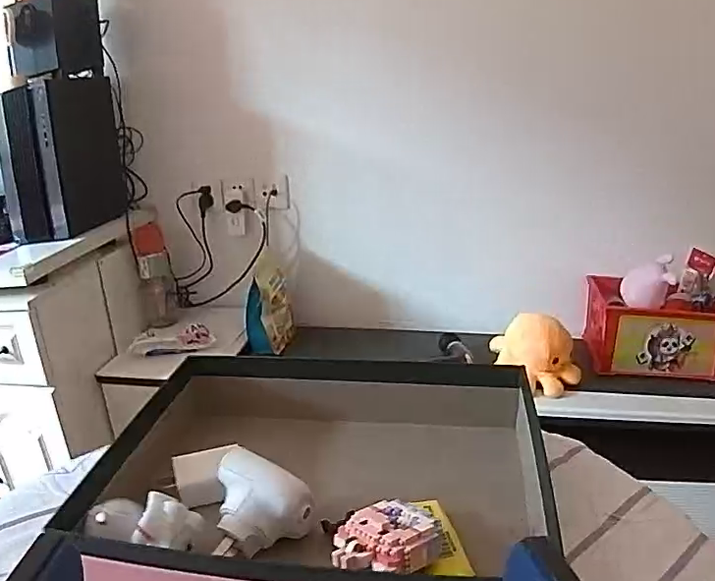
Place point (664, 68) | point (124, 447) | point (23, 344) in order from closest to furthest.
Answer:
1. point (124, 447)
2. point (23, 344)
3. point (664, 68)

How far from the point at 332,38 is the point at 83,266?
2.535 feet

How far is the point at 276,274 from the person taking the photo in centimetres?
143.7

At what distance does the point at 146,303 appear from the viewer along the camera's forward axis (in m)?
1.467

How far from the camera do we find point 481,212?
4.623 ft

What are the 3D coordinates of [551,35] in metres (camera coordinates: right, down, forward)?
(0.453, -0.595, 1.264)

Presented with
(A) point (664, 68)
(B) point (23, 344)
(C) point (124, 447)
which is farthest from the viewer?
(A) point (664, 68)

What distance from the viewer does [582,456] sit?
1.416 feet

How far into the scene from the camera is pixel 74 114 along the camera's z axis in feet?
4.027

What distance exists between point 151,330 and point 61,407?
1.110ft

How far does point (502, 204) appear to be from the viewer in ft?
4.577

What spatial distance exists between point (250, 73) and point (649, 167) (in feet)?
3.185

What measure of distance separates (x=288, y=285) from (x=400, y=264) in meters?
0.290

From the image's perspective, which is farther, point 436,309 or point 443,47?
point 436,309

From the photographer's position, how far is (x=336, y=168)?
1435 mm

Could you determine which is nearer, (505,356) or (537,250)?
(505,356)

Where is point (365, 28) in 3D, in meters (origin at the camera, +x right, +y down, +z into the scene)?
(0.032, -0.618, 1.331)

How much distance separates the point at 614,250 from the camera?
4.509 feet

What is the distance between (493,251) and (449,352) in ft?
0.941

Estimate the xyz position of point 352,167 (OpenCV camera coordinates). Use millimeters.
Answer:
(-9, -294, 1431)

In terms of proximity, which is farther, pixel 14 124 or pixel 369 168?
pixel 369 168

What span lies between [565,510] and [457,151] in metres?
1.114

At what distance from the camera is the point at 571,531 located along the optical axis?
0.352 m
